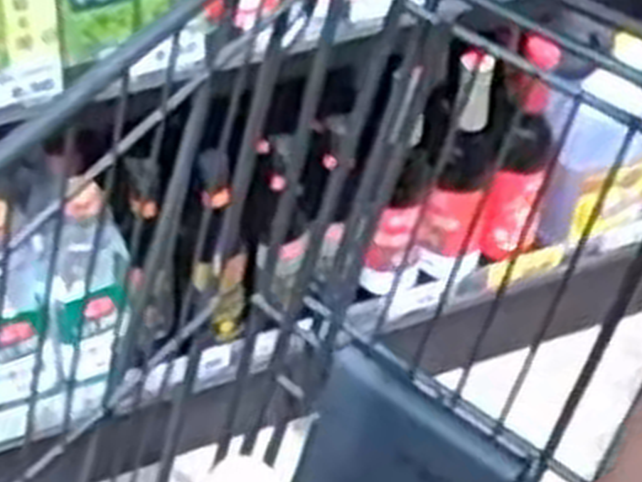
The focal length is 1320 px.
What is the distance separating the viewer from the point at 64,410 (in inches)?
48.50

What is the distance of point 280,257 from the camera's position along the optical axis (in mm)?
1256

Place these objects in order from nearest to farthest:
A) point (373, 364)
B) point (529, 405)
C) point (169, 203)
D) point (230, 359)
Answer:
point (373, 364) → point (169, 203) → point (230, 359) → point (529, 405)

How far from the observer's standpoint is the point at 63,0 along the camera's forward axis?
1002 millimetres

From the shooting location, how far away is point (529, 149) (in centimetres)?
133.4

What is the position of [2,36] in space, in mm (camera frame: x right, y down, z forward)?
(-243, -157, 991)

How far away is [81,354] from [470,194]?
42.1 cm

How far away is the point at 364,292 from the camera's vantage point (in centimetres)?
134.6

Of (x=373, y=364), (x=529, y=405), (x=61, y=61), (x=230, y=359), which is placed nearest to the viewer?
(x=373, y=364)

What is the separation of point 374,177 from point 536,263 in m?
0.264

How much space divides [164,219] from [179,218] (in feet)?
0.047

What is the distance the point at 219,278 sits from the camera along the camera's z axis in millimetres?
1222

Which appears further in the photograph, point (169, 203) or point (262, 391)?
point (262, 391)

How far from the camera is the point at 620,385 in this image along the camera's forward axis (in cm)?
156.9

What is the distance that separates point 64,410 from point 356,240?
1.072ft

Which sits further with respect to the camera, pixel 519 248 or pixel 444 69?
pixel 519 248

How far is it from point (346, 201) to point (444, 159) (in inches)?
4.27

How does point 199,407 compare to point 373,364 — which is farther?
point 199,407

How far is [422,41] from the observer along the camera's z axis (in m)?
1.160

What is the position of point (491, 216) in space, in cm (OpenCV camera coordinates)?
(17.3, -2.5, 136.7)

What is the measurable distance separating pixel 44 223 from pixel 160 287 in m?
0.148

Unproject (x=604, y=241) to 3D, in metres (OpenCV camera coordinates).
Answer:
(0.305, 0.001, 1.460)

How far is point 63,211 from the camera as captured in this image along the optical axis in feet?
3.604
